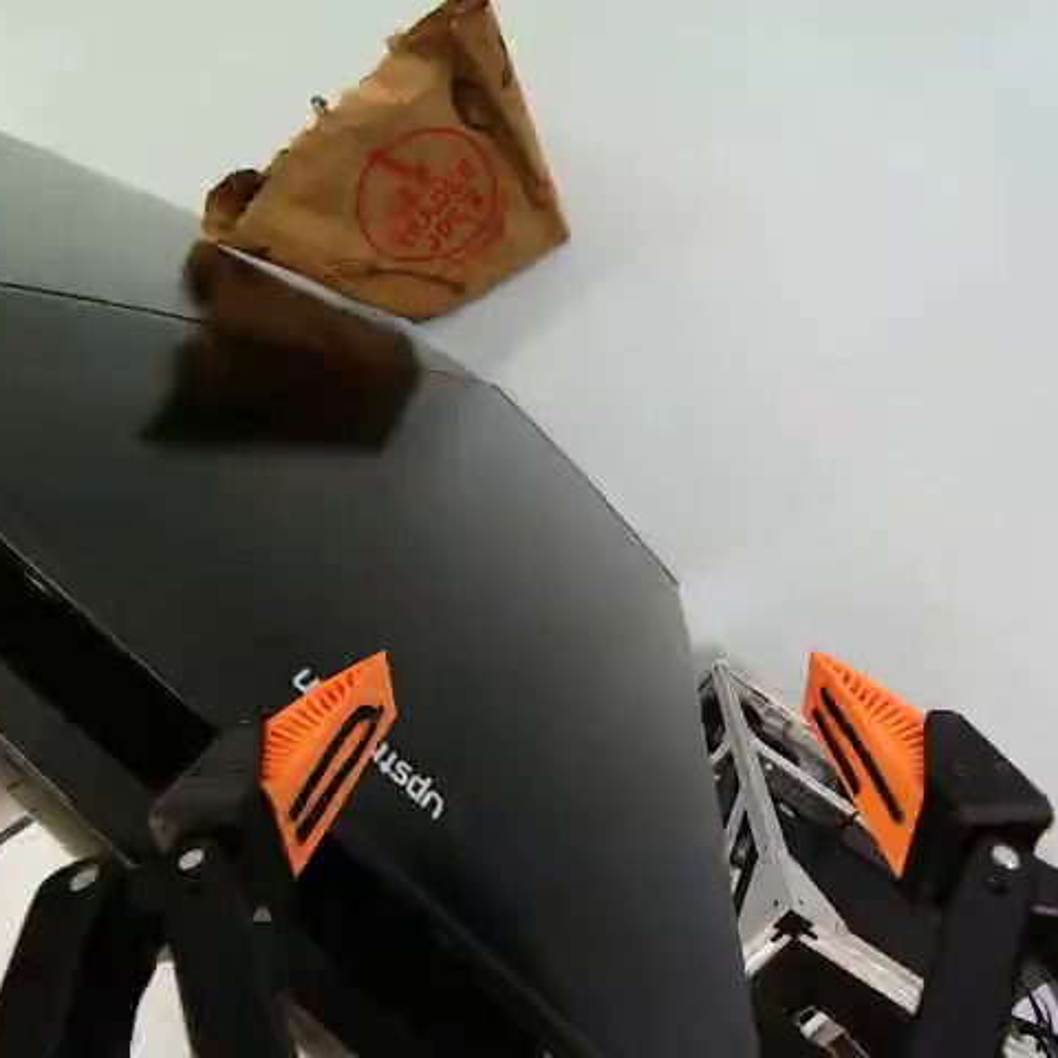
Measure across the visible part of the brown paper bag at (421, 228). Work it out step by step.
Real size ≈ 31.3 cm
Endpoints: (338, 105), (469, 298)
Size in the image = √((469 − 338)² + (298 − 105)²) = 233 px
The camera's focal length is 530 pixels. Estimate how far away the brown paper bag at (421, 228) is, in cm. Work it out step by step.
Distance from the camera = focal length × real size / size in the image = 530 × 31.3 / 233 = 71.2 cm
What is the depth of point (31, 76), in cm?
86.0
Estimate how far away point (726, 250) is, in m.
0.821
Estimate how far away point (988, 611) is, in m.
0.902
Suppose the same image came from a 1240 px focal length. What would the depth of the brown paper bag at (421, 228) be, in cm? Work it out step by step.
Distance from the camera = focal length × real size / size in the image = 1240 × 31.3 / 233 = 166.6 cm
